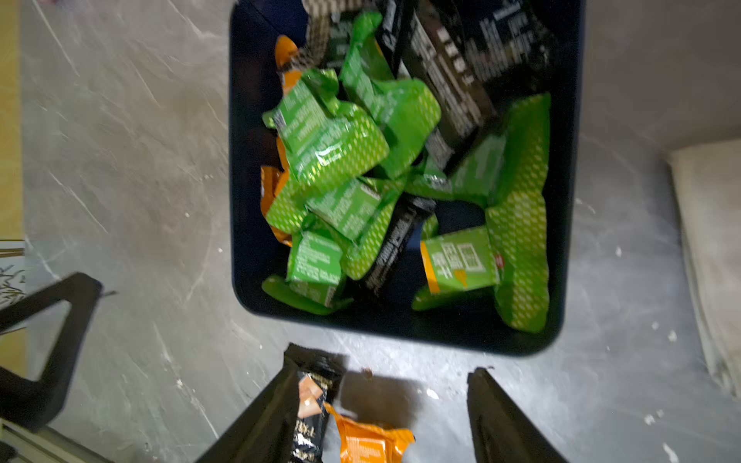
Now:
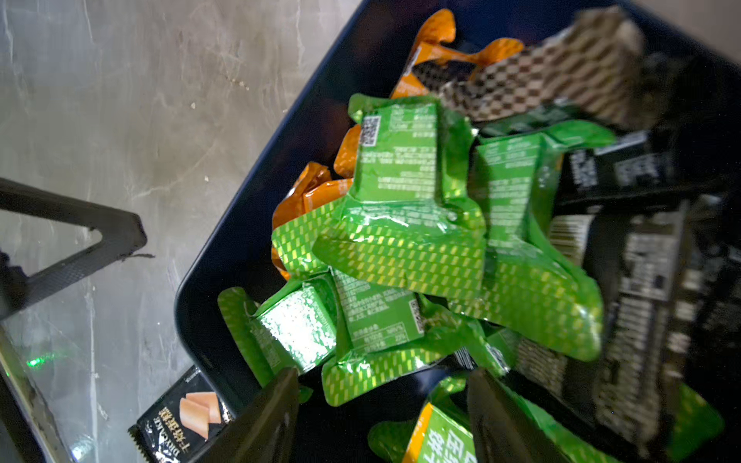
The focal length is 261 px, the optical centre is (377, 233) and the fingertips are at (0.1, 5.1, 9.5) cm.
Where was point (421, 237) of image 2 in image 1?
[339, 145]
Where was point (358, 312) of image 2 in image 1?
[337, 217]
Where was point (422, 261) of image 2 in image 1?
[347, 156]
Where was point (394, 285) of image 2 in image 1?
[344, 183]
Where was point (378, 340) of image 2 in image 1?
[358, 222]
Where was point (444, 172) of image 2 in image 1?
[325, 103]
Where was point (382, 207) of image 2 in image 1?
[309, 149]
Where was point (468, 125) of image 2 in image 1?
[319, 70]
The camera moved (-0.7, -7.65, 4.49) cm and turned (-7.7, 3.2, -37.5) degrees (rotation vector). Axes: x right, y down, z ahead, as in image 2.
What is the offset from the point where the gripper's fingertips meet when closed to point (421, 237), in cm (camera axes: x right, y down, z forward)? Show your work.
Match in image 1: (339, 145)
Lens distortion: small
Corrected for the turn = (339, 145) rotated by (7.7, -3.2, 37.5) degrees = (399, 96)
Disparity in y = 96 - 237 = -141 px
Pixels from centre = 96 - 233 = -137 px
Depth = (focal length * move down - pixels from centre * move ahead) / disparity = (261 * (-7.65) - (-137) * 4.49) / (-141) = (-1996.65 - (-615.13)) / (-141) = -1381.52 / (-141) = 9.8 cm
Right of the camera = (x - centre x) * depth / focal length = (421 - 377) * 9.8 / 261 = 1.7 cm
Down from the camera = (y - centre y) * depth / focal length = (237 - 233) * 9.8 / 261 = 0.2 cm
Offset = (right, down, depth) - fingertips = (1.7, 0.2, 9.8) - (0.1, 5.1, 9.5) = (1.6, -4.9, 0.3) cm
If I closed now, would that point be between the fingertips? no
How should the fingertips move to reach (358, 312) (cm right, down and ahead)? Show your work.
Match in image 1: (337, 217)
Lens distortion: small
Corrected for the turn = (337, 217) rotated by (7.7, -3.2, 37.5) degrees = (352, 157)
Disparity in y = 157 - 312 = -155 px
Pixels from centre = 157 - 233 = -76 px
Depth = (focal length * move down - pixels from centre * move ahead) / disparity = (261 * (-7.65) - (-76) * 4.49) / (-155) = (-1996.65 - (-341.24)) / (-155) = -1655.41 / (-155) = 10.7 cm
Right of the camera: about -0.8 cm
Down from the camera: about 3.0 cm
Offset = (right, down, depth) - fingertips = (-0.8, 3.0, 10.7) - (0.1, 5.1, 9.5) = (-0.9, -2.1, 1.2) cm
If I closed now, would that point be between the fingertips? no
